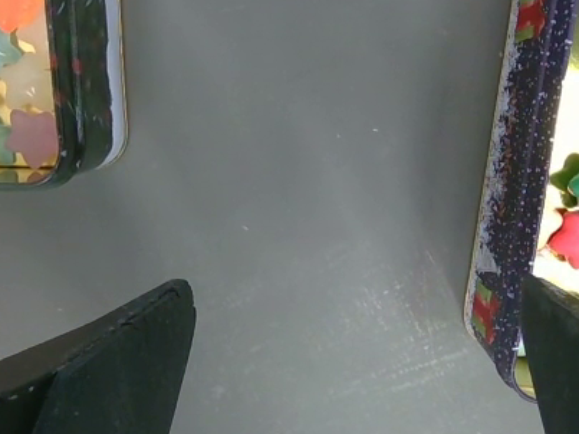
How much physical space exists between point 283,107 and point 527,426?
180 mm

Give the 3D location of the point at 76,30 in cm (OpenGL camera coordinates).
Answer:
(-6.5, 5.7, -17.9)

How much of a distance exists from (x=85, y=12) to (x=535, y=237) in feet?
0.529

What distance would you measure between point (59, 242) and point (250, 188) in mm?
80

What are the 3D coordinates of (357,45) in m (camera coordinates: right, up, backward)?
(0.027, 0.067, -0.217)

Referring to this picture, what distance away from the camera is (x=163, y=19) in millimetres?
219

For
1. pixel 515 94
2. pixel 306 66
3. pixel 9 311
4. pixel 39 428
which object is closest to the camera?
pixel 39 428

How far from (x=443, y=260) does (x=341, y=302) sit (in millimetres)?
47

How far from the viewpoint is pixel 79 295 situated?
241 mm

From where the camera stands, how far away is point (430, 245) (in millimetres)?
232

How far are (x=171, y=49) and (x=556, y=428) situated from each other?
0.184 metres

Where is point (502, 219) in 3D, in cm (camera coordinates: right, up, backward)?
(7.9, -0.1, -20.1)

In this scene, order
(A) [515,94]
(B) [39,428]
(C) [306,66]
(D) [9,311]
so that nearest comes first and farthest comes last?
(B) [39,428] < (A) [515,94] < (C) [306,66] < (D) [9,311]

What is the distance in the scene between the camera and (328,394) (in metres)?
0.247

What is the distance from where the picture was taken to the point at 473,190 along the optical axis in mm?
226

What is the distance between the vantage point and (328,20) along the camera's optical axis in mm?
216

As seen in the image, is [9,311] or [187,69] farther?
[9,311]

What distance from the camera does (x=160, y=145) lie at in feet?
0.748

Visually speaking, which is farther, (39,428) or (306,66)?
(306,66)

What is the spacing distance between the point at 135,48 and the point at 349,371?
0.520 ft

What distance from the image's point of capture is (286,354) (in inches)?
9.59

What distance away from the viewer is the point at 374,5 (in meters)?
0.214
